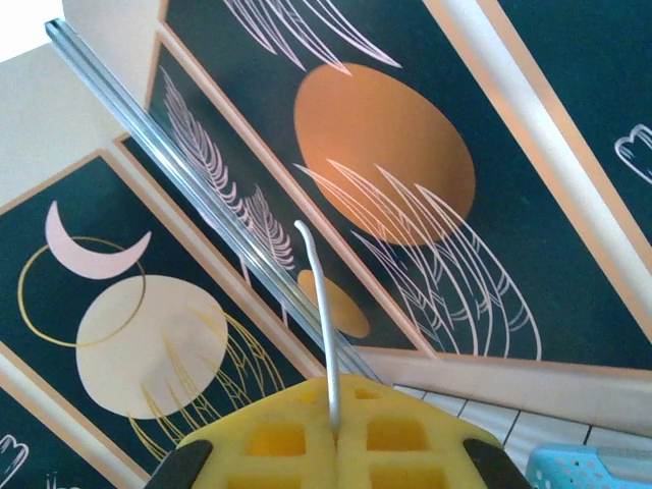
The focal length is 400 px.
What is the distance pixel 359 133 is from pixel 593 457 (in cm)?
39.2

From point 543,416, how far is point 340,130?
468 mm

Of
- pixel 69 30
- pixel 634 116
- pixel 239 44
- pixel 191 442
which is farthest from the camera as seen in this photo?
pixel 69 30

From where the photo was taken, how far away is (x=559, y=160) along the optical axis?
30.3cm

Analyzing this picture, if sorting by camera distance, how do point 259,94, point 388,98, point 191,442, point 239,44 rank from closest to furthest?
1. point 191,442
2. point 388,98
3. point 239,44
4. point 259,94

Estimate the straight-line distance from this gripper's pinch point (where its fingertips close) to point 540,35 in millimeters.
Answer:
274

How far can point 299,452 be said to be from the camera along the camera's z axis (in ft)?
0.23

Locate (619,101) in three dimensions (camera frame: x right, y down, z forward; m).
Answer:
(0.187, -0.094, 0.253)

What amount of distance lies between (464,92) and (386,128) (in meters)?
0.09

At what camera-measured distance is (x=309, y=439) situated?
68mm

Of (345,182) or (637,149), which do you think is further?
(345,182)

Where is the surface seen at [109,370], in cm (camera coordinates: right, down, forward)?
(-36.9, 20.8, 68.2)

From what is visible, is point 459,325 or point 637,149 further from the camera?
point 459,325

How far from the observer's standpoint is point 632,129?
258mm

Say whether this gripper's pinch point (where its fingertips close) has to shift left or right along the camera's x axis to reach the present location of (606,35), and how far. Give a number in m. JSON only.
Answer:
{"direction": "right", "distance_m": 0.164}

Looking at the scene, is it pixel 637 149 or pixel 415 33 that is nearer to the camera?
pixel 637 149

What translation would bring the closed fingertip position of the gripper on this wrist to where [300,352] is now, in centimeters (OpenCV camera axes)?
(-5.6, 18.4, 75.1)

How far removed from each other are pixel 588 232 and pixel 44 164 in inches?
31.23

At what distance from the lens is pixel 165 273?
0.75 meters

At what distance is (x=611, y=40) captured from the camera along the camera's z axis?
236 millimetres

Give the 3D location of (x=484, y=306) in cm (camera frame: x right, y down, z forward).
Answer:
(18.9, 6.8, 47.8)

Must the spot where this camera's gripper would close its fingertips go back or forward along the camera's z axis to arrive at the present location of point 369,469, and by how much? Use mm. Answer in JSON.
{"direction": "back", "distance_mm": 35}

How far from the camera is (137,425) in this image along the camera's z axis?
68.8cm

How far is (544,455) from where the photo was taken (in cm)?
41.4

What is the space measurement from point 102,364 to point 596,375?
719 millimetres

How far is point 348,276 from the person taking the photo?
0.66m

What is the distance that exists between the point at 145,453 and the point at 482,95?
74.3 cm
